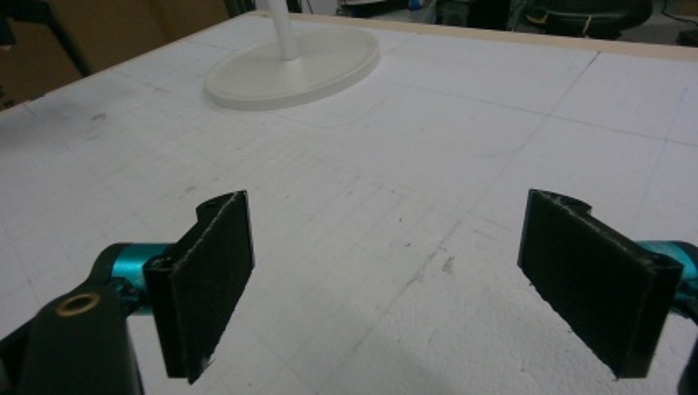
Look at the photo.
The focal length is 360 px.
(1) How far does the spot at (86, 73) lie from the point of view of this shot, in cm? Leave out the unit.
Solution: 134.3
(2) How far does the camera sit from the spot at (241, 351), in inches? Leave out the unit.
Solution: 6.6
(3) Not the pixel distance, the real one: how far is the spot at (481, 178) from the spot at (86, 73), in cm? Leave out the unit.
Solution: 161.6
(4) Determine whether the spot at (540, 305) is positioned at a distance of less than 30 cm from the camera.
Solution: yes
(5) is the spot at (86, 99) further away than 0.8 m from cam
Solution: no
